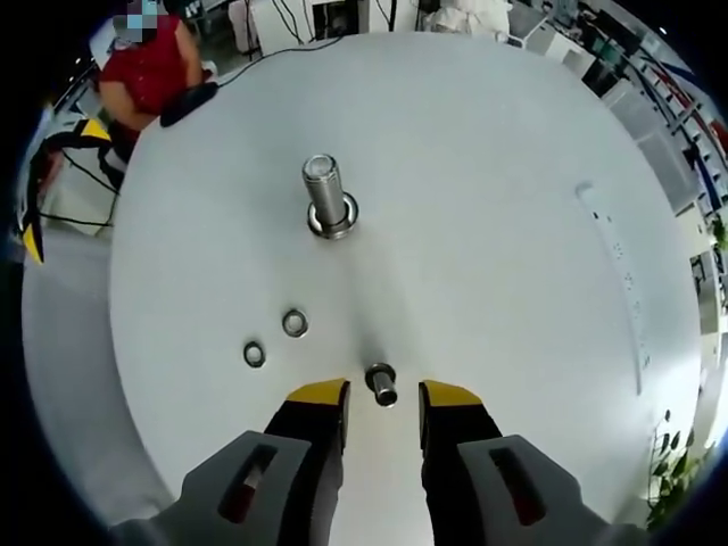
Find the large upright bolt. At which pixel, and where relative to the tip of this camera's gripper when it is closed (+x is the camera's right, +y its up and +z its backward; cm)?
[328,197], offset (-2.9, 10.7, -0.4)

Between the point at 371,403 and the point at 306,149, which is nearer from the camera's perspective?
the point at 371,403

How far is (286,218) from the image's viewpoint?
0.588ft

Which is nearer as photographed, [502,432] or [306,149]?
[502,432]

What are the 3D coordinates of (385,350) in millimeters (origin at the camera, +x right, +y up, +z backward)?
(8, -49, -157)

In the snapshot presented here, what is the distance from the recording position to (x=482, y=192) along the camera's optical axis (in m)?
0.188

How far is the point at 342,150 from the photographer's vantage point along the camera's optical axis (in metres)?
0.196

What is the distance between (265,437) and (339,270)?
12.5 cm

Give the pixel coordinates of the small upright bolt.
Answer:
[381,383]

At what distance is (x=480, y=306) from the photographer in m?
0.165

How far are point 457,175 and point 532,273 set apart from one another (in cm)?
10.8

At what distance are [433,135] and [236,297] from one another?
0.754 feet

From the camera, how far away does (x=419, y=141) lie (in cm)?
20.1

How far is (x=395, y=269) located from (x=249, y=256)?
4.44 inches

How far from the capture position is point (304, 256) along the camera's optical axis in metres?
0.172

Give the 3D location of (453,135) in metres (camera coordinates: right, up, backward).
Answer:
(0.082, 0.144, -0.205)

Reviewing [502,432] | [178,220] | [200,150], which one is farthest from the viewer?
[200,150]

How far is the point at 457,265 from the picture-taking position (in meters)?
0.172

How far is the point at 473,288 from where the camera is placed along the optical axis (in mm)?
168
